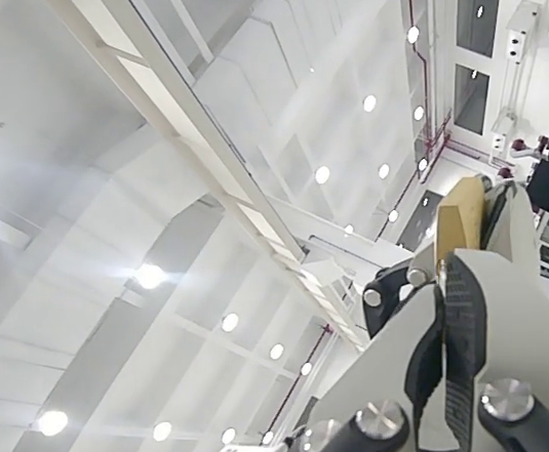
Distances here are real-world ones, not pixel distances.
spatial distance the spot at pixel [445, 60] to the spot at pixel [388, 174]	1.860 meters
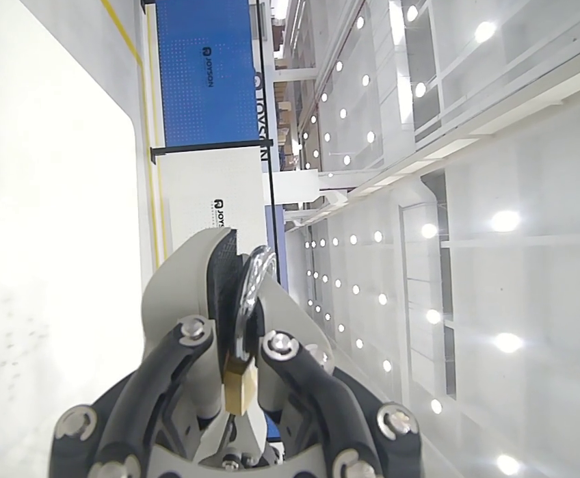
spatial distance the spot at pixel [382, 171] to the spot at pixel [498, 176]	2.442 meters
